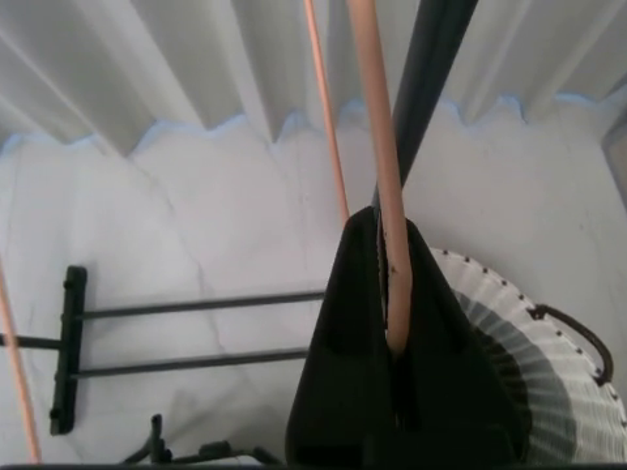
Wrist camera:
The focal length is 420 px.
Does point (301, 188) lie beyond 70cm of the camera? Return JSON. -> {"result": true}
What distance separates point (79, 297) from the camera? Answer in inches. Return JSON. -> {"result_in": 44.4}
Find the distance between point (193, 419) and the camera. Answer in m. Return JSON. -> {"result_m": 1.042}
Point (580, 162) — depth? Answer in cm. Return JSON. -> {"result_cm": 119.2}
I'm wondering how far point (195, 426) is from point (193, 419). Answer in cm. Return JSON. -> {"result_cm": 1.5}
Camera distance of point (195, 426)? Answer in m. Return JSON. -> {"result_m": 1.037}
